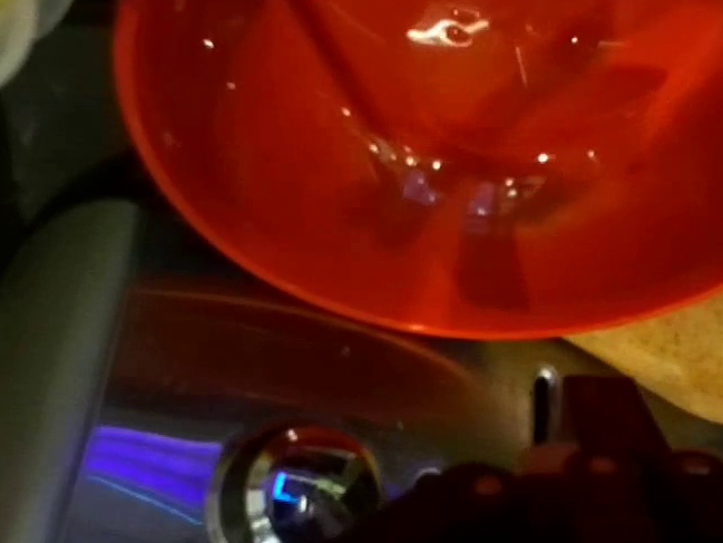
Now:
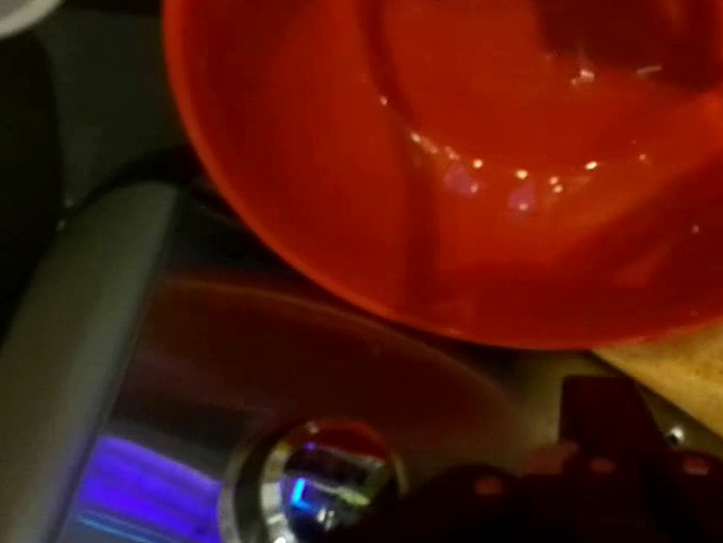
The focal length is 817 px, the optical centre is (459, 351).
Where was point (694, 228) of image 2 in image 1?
[647, 224]
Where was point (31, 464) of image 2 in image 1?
[22, 490]
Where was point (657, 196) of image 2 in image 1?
[611, 192]
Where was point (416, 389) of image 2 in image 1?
[386, 386]
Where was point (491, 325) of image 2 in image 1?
[456, 322]
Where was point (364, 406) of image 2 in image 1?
[338, 407]
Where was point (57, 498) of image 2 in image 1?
[51, 523]
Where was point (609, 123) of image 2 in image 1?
[563, 120]
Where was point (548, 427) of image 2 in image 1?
[514, 411]
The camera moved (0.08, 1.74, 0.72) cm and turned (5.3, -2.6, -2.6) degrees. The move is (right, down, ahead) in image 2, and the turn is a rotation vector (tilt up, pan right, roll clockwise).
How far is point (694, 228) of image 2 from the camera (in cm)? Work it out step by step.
Match in image 1: (647, 224)
Lens distortion: small
With the camera's turn undone = (647, 224) rotated by (-5.3, 2.6, 2.6) degrees = (688, 309)
Disparity in y = 309 − 228 = 81 px
Pixels from centre = 309 − 351 = -42 px
Depth = (focal length × move down − pixels from centre × move ahead) / disparity = (817 × 1.74 − (-42) × 0.72) / 81 = (1421.58 − (-30.24)) / 81 = 1451.82 / 81 = 17.9 cm
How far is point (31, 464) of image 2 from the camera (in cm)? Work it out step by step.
Match in image 1: (22, 490)
Lens distortion: small
With the camera's turn undone = (22, 490) rotated by (-5.3, 2.6, 2.6) degrees = (53, 546)
Disparity in y = 546 − 464 = 82 px
Pixels from centre = 546 − 351 = 195 px
Depth = (focal length × move down − pixels from centre × move ahead) / disparity = (817 × 1.74 − 195 × 0.72) / 82 = (1421.58 − 140.4) / 82 = 1281.18 / 82 = 15.6 cm
